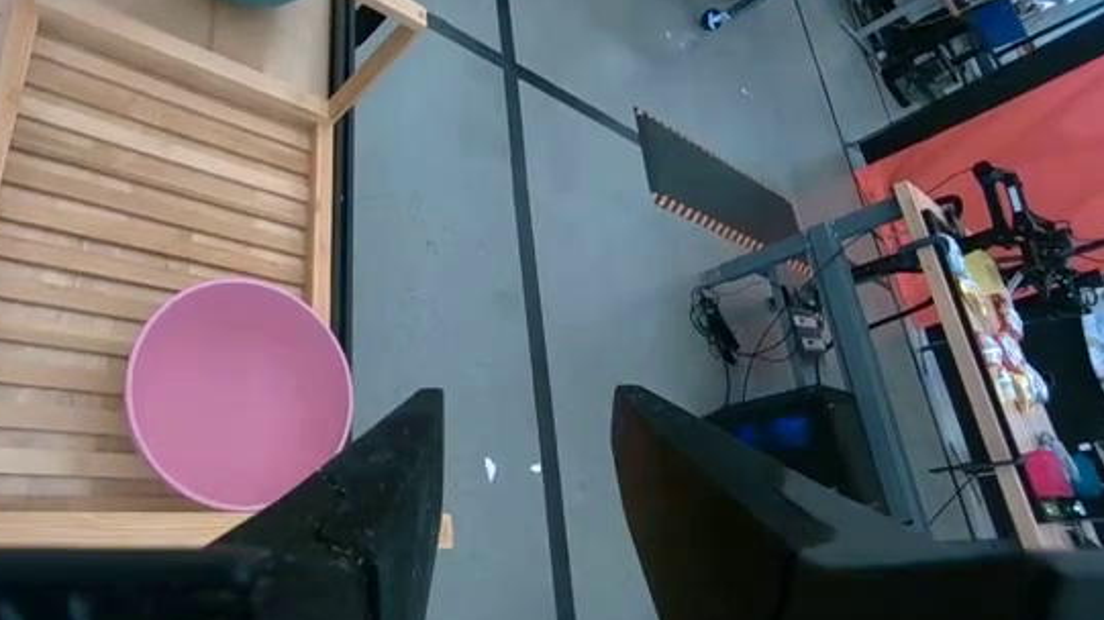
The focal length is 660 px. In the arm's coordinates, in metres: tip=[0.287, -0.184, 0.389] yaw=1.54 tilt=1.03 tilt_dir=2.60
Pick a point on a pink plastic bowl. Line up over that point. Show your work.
Pink plastic bowl: at (239, 400)
Where the gripper would land: (48, 575)
Error right in the picture: about 0.088 m
Error up in the picture: about 0.121 m
Picture right, in the arm's axes = (cos(yaw), sin(yaw)) = (cos(1.54), sin(1.54)) = (0.031, 1.000)
Picture up, in the arm's axes = (-sin(yaw), cos(yaw)) = (-1.000, 0.031)
Move = error right * picture right + error up * picture up = 0.088 * (0.031, 1.000) + 0.121 * (-1.000, 0.031) = (-0.118, 0.092) m
New position = tip + move = (0.287, -0.184) + (-0.118, 0.092) = (0.169, -0.092) m
Distance to move = sqrt((-0.118)^2 + 0.092^2) = 0.150 m
Lined up to begin with (within 0.02 m)? 0.150 >= 0.02, so no
